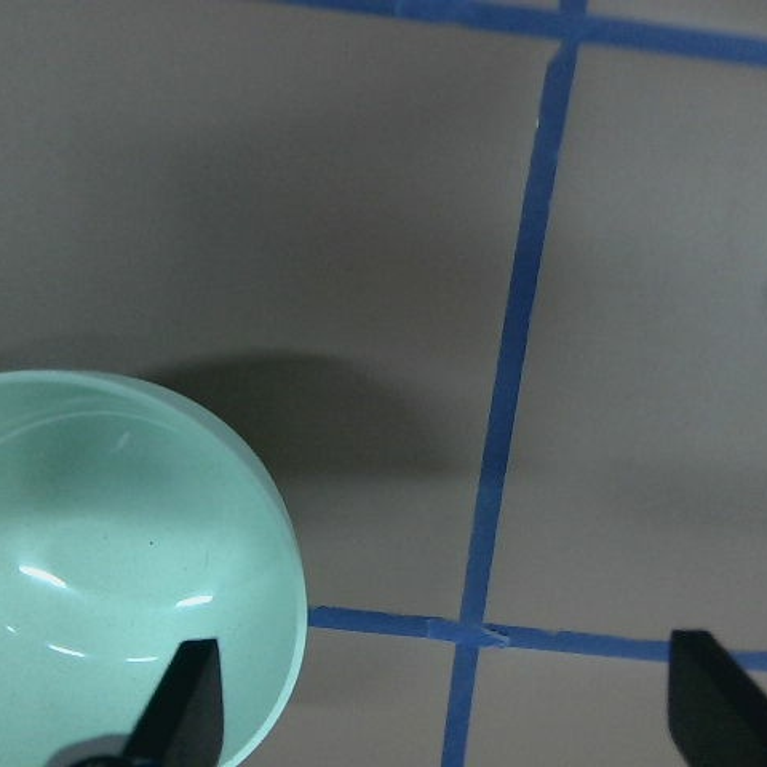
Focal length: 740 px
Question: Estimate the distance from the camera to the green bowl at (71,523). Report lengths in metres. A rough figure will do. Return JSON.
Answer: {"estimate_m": 0.28}

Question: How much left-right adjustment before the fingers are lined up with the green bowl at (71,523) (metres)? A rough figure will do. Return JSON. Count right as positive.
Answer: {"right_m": -0.13}

